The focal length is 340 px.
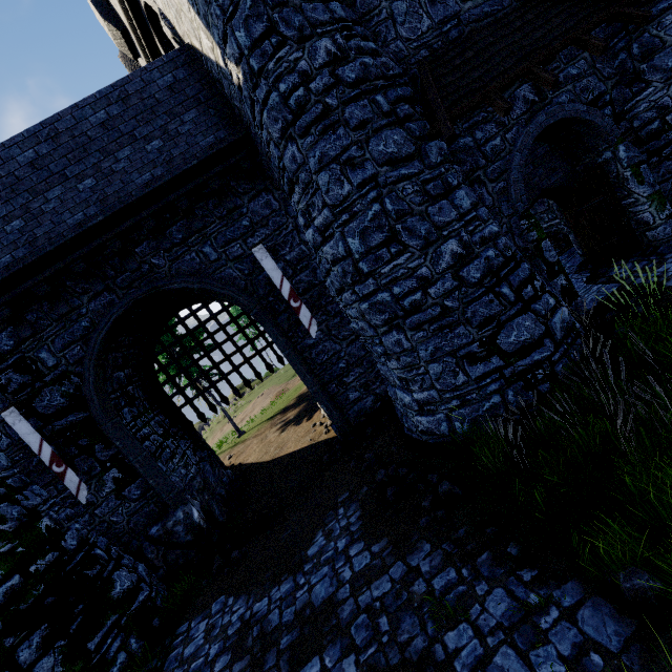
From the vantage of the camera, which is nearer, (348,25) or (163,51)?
(348,25)

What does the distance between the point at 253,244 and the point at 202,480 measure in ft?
25.6

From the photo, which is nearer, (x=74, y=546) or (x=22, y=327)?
(x=74, y=546)

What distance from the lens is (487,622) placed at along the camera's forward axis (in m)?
3.75

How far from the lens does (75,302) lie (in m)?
8.70

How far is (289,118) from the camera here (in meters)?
6.20

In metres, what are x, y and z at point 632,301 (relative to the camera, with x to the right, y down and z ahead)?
(6.33, -0.73, 7.18)

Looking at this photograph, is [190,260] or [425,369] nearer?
[425,369]

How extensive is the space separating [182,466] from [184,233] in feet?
24.0

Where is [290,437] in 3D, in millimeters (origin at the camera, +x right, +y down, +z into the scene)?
(-1901, 4217, 13984)

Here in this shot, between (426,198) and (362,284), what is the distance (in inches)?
74.7

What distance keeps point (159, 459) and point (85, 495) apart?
6.81ft

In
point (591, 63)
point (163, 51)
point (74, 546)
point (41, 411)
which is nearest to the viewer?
point (74, 546)

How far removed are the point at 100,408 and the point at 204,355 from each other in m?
3.87

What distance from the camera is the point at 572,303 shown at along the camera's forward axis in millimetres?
7652

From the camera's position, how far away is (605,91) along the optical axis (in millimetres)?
7812

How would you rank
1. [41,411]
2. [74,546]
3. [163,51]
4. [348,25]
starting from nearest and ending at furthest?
[348,25] < [74,546] < [41,411] < [163,51]

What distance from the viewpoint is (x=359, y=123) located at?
592 centimetres

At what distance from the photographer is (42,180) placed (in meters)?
8.01

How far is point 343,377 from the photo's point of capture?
10.2 metres

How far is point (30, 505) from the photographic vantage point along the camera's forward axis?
6711mm

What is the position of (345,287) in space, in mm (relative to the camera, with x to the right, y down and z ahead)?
(207, -1012, 6961)

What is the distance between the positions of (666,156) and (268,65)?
9.31 m
